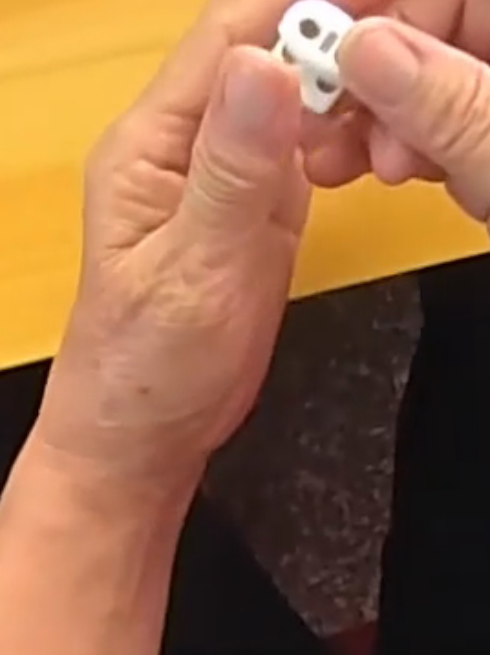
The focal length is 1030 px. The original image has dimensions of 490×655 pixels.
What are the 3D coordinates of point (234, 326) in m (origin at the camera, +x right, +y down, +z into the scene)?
(-0.002, 0.000, 0.257)

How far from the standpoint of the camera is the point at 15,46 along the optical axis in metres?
0.347

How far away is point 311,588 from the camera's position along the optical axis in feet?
2.817

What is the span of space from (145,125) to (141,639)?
15.1 cm

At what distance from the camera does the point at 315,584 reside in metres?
0.859

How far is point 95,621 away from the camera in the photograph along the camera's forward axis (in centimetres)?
29.4

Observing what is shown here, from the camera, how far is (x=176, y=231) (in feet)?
0.809

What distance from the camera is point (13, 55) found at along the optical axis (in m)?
0.347

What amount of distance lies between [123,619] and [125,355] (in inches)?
3.35

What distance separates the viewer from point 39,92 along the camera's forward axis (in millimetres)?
347

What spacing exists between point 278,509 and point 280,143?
2.121 feet

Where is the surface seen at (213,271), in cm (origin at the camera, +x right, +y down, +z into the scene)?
(-0.7, -1.3, 24.6)

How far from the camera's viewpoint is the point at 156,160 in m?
0.255

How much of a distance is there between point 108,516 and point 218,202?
3.82 inches

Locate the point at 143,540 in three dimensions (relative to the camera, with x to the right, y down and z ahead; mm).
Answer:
(-28, 60, 298)

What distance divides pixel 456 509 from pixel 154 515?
0.248 metres

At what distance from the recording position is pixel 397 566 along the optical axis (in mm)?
518
